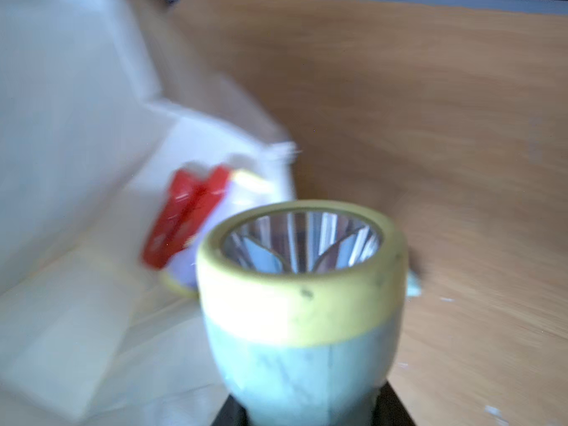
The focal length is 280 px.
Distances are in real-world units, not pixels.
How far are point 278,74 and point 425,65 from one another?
201 millimetres

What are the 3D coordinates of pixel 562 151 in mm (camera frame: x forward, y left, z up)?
(267, -279, 57)

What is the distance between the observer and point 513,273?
0.250 m

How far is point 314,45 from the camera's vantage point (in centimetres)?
42.0

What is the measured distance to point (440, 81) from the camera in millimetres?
335

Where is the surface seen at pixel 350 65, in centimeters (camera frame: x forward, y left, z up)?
(38.8, -9.2, 18.6)

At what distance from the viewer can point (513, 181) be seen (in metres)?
0.274

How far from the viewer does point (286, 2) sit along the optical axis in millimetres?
467

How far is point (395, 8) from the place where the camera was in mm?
388

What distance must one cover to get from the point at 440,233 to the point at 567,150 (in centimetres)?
14.3

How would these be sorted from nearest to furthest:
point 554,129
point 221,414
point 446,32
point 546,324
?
point 221,414 < point 546,324 < point 554,129 < point 446,32

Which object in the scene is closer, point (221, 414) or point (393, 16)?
point (221, 414)

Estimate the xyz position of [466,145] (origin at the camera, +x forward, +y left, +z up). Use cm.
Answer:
(30.1, -20.2, 6.8)

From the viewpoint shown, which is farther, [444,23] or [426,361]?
[444,23]

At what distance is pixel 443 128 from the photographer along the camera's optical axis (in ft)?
1.038

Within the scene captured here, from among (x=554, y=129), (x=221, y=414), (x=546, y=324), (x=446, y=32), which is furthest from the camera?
(x=446, y=32)

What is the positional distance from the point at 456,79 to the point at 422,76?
0.039 meters

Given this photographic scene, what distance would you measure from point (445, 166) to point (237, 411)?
0.313m

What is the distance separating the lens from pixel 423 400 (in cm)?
24.7

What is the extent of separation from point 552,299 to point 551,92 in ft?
0.669

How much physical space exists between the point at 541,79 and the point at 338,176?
0.237m

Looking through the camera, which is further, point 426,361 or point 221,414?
point 426,361

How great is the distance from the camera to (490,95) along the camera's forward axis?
12.17 inches
